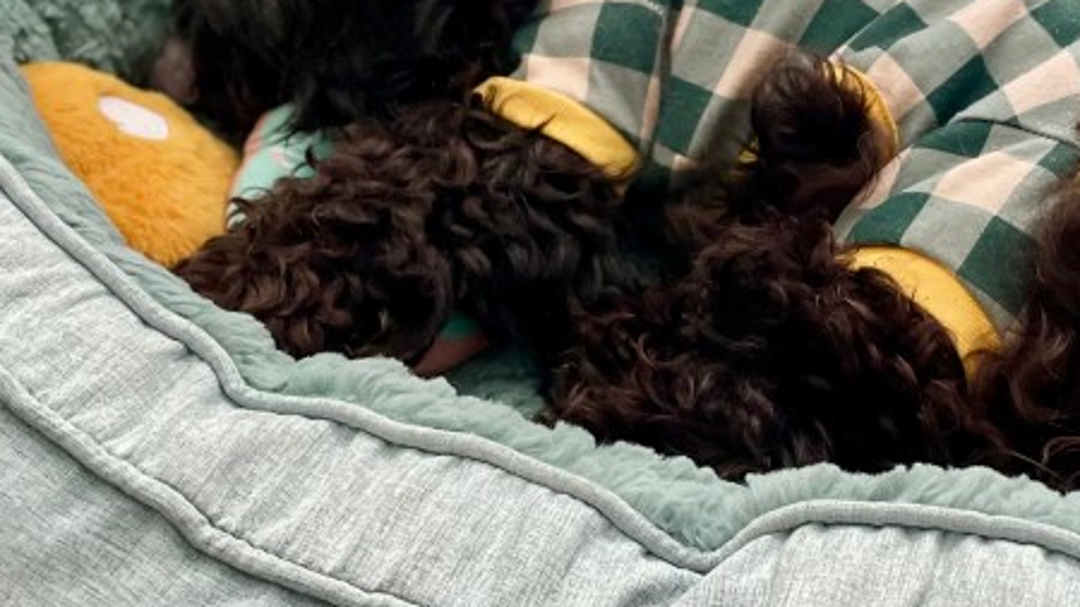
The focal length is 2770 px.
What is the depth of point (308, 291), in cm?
109.8
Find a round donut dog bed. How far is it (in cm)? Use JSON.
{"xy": [380, 519], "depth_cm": 95.9}
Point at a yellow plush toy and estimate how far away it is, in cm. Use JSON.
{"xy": [138, 157], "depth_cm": 118.2}
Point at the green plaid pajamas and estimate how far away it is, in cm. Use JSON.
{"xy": [855, 3], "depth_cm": 113.8}
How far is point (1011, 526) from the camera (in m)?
0.951
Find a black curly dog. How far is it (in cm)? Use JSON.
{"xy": [728, 267], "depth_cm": 107.6}
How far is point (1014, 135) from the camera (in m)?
1.066
